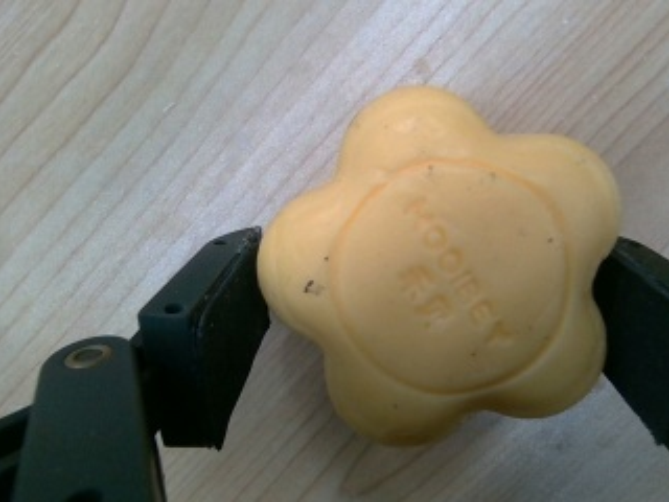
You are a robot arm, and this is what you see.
The range from the camera to the yellow flower-shaped soap is 60 mm.
Width-wise, the yellow flower-shaped soap comes in at 51 mm.
